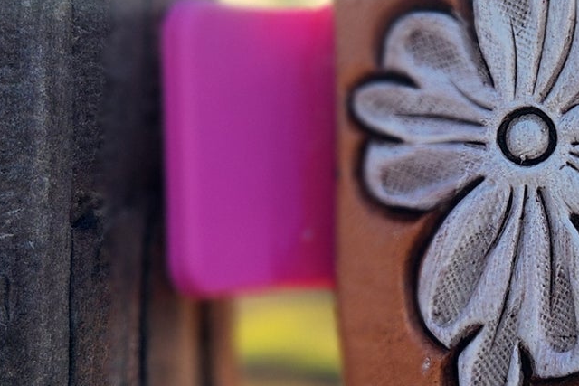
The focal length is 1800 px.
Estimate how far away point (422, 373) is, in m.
0.12
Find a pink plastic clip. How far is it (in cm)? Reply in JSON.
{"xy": [249, 146], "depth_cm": 13.1}
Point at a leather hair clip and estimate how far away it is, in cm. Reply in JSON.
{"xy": [509, 139], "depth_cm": 12.4}
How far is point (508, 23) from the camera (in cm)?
12.4
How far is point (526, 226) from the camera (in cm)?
12.3
